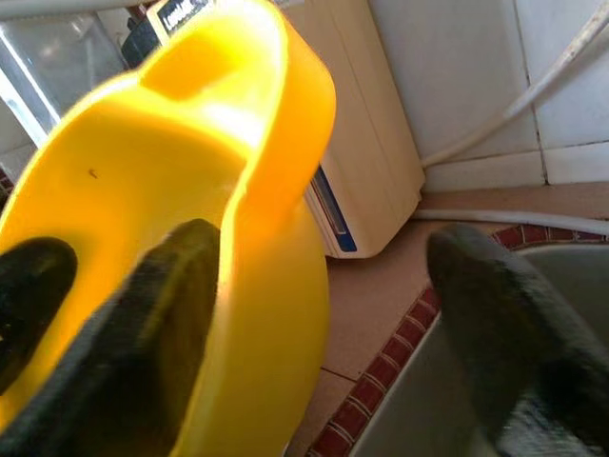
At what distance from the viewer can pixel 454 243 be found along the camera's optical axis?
88 millimetres

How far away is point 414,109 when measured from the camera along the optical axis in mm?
411

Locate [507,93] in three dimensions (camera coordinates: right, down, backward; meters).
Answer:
(0.185, -0.116, -0.342)

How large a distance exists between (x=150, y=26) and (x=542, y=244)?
397 mm

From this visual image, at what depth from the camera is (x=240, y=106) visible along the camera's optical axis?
0.360 ft

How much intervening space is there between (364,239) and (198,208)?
0.21 metres

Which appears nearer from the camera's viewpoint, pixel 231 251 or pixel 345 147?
pixel 231 251

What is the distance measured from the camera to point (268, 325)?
8.0 centimetres

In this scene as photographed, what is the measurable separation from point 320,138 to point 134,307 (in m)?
0.05

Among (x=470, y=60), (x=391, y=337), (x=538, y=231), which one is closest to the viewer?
(x=391, y=337)

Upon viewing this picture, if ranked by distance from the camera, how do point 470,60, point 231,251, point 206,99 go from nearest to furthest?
point 231,251 → point 206,99 → point 470,60

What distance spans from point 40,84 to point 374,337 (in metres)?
0.41

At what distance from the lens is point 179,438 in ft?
0.23

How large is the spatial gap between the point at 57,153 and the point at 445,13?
348 millimetres

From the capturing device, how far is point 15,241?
12.8 cm

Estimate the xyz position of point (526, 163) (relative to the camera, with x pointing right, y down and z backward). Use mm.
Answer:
(213, -56, -360)

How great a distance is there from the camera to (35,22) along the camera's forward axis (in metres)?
0.37

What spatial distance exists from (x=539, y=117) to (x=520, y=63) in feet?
0.16

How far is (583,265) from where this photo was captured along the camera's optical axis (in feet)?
0.92

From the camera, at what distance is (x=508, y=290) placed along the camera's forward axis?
67mm

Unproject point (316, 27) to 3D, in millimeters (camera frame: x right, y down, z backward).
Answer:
(10, -153, -299)

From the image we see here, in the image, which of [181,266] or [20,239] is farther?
[20,239]

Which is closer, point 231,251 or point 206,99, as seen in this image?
point 231,251
